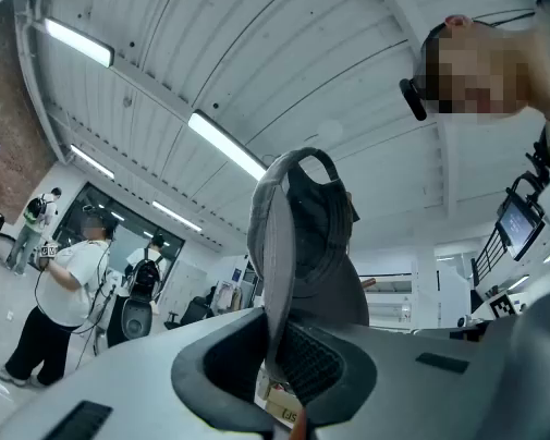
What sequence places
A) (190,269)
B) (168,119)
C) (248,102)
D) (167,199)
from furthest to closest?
(190,269) > (167,199) > (168,119) > (248,102)

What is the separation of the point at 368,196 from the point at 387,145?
77.4 cm

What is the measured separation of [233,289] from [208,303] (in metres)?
0.960

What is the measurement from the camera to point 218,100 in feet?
4.580

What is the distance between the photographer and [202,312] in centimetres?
286.3

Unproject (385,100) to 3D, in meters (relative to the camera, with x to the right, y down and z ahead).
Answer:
(0.904, -0.981, 1.065)

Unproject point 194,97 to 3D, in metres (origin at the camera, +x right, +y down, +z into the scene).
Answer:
(-0.807, -1.282, 1.385)

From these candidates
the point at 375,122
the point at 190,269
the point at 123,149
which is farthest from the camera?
the point at 190,269

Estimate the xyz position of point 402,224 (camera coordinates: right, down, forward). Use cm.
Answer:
(189.2, 5.1, 213.5)

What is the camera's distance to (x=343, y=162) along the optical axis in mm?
1714

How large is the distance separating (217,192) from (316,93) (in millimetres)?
2176

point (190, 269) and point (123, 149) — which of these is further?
point (190, 269)

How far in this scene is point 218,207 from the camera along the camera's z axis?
322.2 centimetres

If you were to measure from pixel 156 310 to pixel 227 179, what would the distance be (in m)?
2.376

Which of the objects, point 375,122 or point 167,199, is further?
point 167,199

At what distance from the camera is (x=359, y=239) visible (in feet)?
9.340

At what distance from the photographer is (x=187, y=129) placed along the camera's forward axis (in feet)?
5.748

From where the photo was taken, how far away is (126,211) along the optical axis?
375.7cm

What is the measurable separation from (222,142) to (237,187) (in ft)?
3.859

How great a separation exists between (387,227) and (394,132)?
1582 millimetres

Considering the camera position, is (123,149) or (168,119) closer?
(168,119)

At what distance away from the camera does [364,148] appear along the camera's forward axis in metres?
1.490

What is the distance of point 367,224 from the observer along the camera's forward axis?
2471mm
